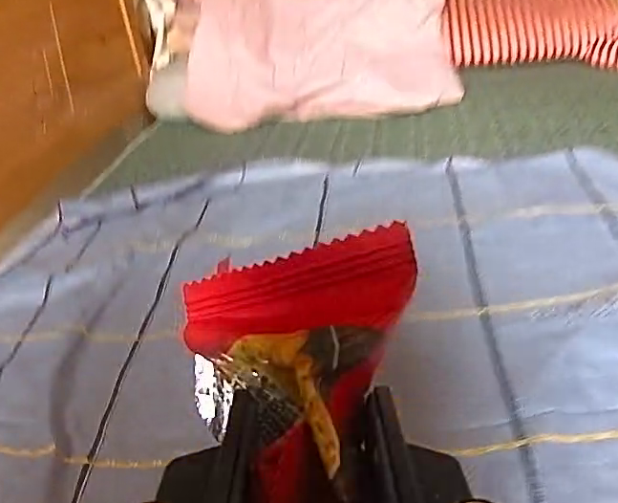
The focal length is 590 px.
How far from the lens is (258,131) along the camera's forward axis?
1.01 meters

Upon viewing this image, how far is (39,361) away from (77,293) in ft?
0.39

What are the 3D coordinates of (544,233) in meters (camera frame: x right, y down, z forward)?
(0.249, -0.019, 0.588)

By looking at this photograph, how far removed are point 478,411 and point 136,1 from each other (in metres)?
1.13

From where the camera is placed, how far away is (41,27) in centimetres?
86.6

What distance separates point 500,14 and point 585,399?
915mm

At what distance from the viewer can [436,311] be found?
0.52 meters

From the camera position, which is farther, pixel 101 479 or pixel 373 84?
pixel 373 84

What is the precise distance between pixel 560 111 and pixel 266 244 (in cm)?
54.5

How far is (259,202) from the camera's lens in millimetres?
761

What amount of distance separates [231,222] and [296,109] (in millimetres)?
351

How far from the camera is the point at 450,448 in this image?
0.39 metres

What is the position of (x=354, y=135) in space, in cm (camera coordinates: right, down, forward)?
(7.2, -18.4, 91.7)

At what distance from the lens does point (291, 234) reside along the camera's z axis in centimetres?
67.7

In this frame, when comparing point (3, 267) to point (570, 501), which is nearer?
point (570, 501)

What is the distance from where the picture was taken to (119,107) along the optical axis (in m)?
1.10

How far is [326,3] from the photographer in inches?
41.63

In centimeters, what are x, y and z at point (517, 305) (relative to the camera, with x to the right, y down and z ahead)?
(18.6, 4.8, 50.3)

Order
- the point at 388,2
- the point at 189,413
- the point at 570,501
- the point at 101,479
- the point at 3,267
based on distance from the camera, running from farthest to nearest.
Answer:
the point at 388,2 > the point at 3,267 > the point at 189,413 > the point at 101,479 > the point at 570,501

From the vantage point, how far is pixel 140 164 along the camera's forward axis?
3.235 ft

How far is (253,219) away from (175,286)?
0.15 meters

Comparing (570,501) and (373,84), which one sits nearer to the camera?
(570,501)

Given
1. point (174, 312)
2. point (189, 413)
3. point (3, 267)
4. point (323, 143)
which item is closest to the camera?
point (189, 413)
